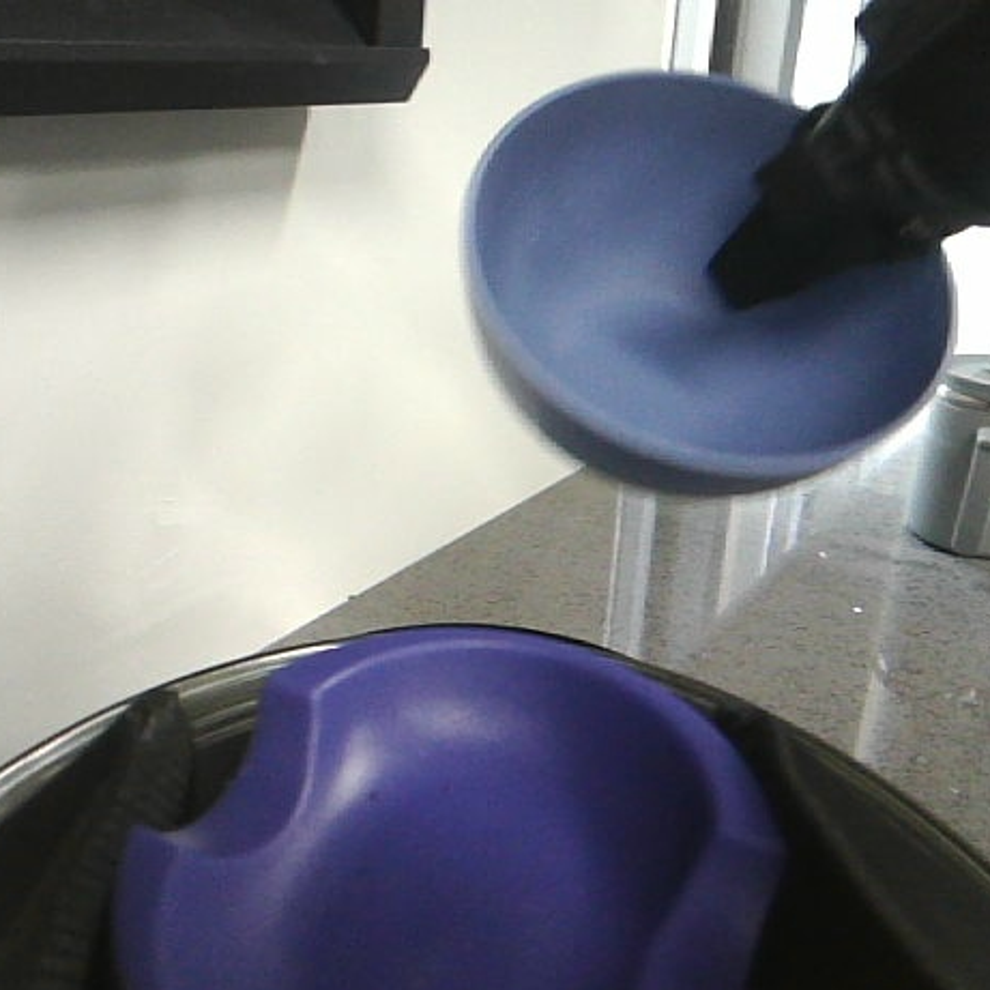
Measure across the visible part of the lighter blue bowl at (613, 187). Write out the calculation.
Real size ≈ 14.6 cm
Edge pixels: (519, 113), (850, 454)
Size in pixels = √((850 − 519)² + (454 − 113)²) = 475 px
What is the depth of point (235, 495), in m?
0.546
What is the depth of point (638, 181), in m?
0.371
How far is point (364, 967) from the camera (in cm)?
8.3
